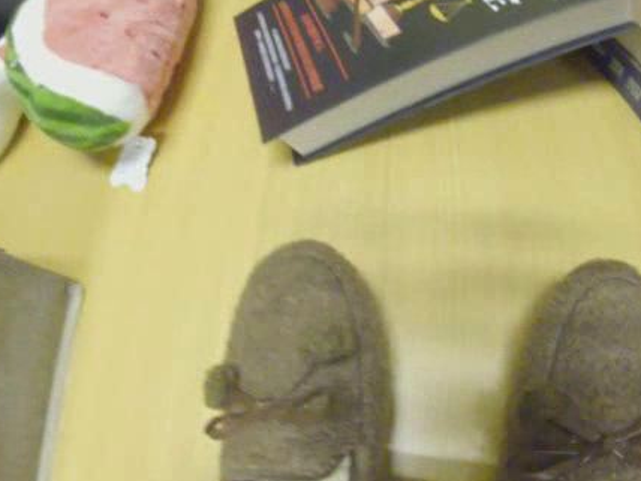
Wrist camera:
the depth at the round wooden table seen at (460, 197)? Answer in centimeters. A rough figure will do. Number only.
29
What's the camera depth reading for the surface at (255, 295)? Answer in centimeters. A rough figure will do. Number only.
23
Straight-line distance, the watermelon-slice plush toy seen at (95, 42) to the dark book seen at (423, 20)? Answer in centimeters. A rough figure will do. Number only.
23
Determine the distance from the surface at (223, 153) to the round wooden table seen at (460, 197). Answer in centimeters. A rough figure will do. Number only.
18
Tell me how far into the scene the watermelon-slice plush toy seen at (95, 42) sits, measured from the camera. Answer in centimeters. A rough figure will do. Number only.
30
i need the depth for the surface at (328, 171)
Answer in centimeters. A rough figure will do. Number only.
32
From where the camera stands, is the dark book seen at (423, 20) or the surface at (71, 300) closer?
dark book seen at (423, 20)
